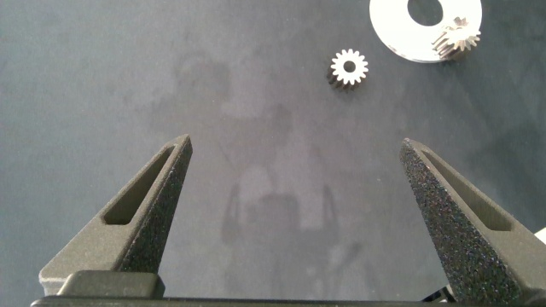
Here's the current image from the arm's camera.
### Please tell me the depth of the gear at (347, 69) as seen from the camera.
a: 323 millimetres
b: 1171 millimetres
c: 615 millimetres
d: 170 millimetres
a

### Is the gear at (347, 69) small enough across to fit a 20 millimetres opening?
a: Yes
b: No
b

